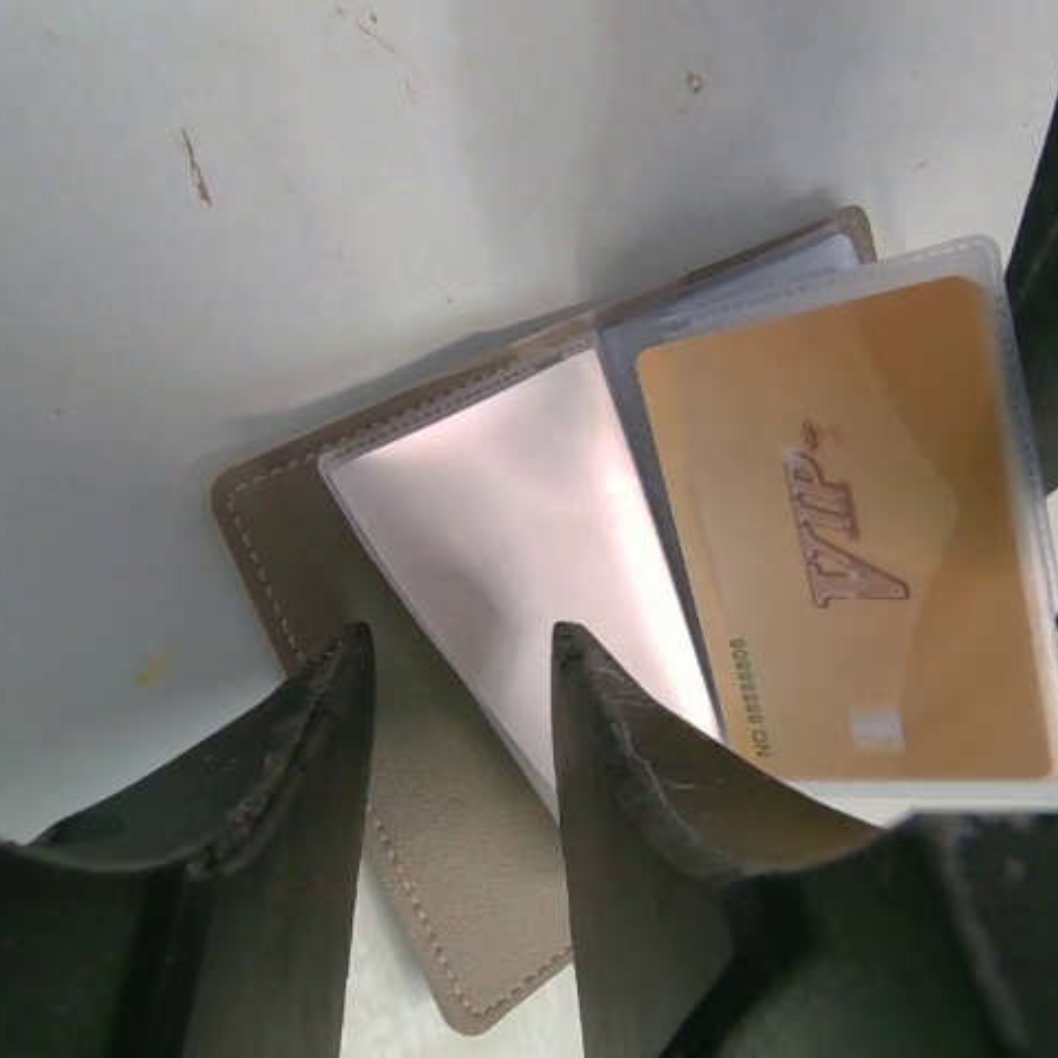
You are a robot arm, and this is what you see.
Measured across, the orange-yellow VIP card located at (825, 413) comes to 0.054 m.
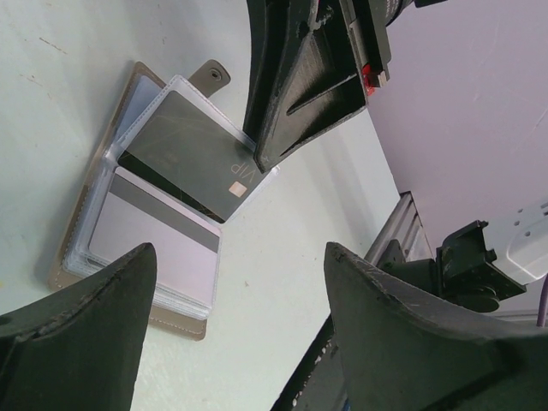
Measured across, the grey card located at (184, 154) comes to 0.053 m.
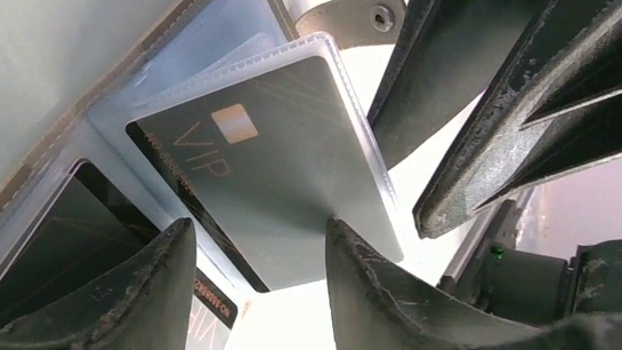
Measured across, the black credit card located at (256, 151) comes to 0.053 m.
